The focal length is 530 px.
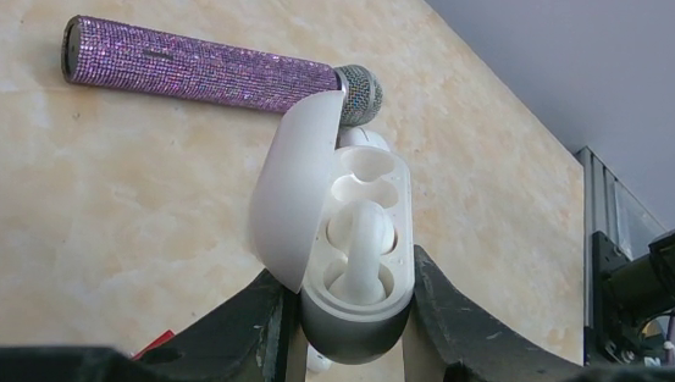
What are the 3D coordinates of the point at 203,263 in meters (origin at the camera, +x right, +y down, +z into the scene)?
(-0.076, 0.041, 0.301)

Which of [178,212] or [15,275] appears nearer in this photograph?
[15,275]

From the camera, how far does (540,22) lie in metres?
0.757

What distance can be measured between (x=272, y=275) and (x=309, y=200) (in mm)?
23

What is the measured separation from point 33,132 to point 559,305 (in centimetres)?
47.5

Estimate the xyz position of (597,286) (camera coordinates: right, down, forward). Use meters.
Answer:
(0.290, 0.106, 0.578)

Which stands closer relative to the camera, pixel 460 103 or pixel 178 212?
pixel 178 212

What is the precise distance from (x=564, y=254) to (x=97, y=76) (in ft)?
1.652

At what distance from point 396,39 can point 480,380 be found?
0.582 metres

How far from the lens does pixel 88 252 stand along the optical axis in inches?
10.42

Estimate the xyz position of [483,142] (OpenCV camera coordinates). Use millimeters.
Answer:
(172, -57, 613)

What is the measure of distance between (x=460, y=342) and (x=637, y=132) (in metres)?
0.837

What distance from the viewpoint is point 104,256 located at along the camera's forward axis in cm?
26.8

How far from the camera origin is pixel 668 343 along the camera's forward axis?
1.997 ft

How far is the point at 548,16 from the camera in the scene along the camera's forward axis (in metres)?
0.748

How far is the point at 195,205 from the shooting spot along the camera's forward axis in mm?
318

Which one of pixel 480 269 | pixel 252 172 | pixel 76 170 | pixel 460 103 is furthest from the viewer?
pixel 460 103

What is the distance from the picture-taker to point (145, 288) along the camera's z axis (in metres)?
0.272

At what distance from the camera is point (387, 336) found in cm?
10.9

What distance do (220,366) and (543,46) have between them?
809mm

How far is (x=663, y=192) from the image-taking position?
0.823 meters

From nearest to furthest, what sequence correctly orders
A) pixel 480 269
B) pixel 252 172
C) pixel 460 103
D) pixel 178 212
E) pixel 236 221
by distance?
pixel 178 212, pixel 236 221, pixel 252 172, pixel 480 269, pixel 460 103

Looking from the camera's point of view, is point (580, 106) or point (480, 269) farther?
point (580, 106)
